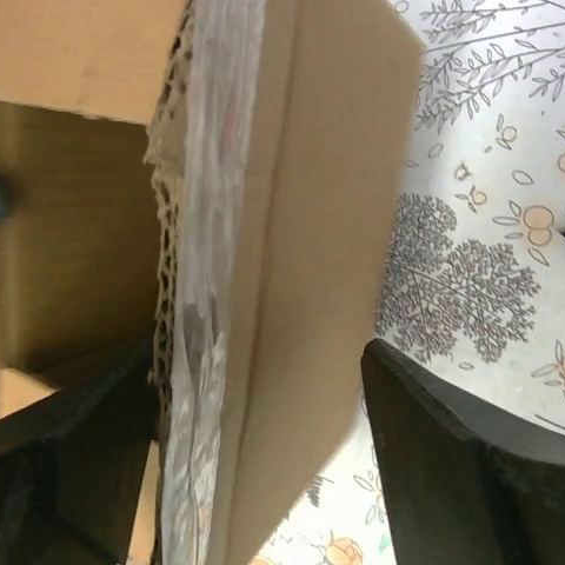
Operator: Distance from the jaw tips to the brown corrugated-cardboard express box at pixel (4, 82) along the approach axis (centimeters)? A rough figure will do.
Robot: I'd say 4 centimeters.
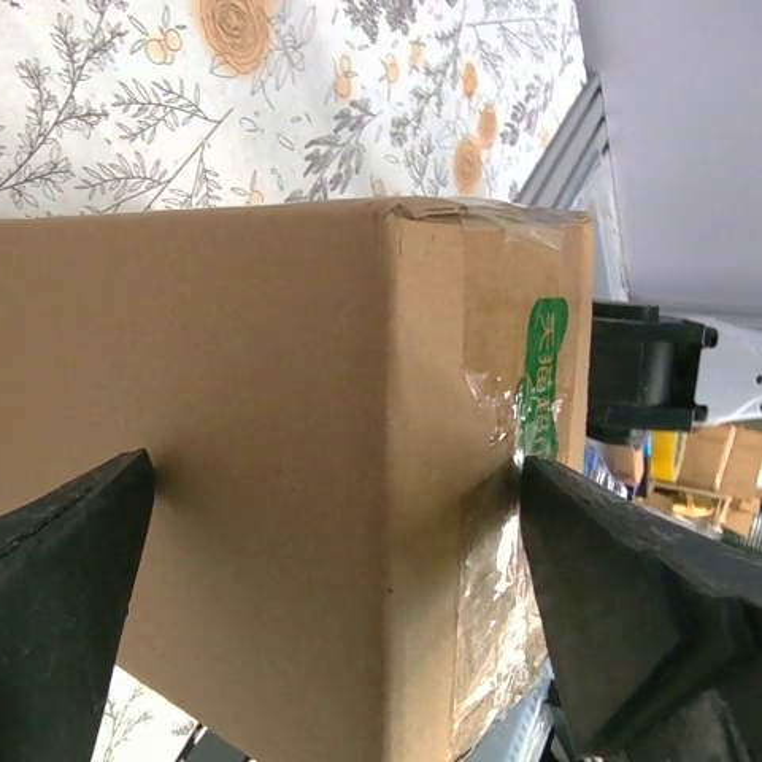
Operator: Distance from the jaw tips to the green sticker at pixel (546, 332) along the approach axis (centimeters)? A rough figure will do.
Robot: I'd say 2 centimeters.
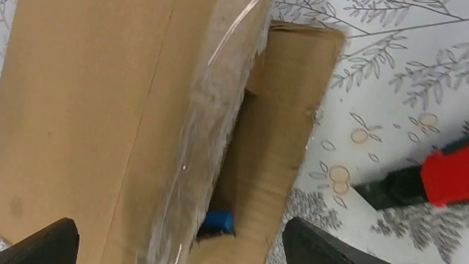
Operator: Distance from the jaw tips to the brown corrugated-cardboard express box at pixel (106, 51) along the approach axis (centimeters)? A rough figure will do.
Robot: I'd say 9 centimeters.
